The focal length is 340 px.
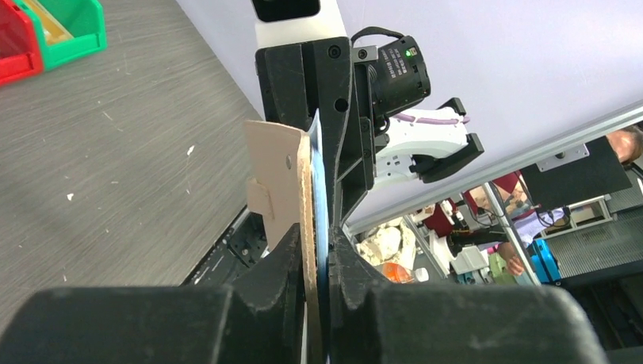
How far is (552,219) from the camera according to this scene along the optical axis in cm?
94.6

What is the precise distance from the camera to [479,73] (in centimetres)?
74.3

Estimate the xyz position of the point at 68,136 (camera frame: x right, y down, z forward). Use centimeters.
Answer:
(-35.1, -6.3, 46.9)

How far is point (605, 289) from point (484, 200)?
4500mm

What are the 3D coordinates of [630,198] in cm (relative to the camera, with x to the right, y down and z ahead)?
(384.1, 20.7, 423.0)

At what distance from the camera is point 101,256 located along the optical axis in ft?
1.444

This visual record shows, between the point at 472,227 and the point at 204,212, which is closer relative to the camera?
the point at 204,212

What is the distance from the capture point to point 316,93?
20.4cm

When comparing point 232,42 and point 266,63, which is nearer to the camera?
point 266,63

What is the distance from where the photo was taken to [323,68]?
20.1 cm

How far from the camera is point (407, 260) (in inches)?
40.42

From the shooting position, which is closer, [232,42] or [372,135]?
[372,135]

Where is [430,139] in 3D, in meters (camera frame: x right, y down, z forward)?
(0.141, -0.054, 0.442)

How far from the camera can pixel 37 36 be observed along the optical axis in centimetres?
42.4

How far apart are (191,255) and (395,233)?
0.644 m

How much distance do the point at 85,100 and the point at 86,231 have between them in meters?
0.208

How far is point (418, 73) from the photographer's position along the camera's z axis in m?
0.286

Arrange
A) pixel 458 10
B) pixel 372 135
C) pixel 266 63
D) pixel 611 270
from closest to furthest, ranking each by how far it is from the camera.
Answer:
pixel 266 63 → pixel 372 135 → pixel 458 10 → pixel 611 270

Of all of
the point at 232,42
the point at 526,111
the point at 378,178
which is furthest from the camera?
the point at 232,42

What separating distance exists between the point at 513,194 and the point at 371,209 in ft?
2.173

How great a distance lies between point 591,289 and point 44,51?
5.506m

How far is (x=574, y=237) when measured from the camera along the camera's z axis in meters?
4.369

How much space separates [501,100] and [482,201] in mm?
395
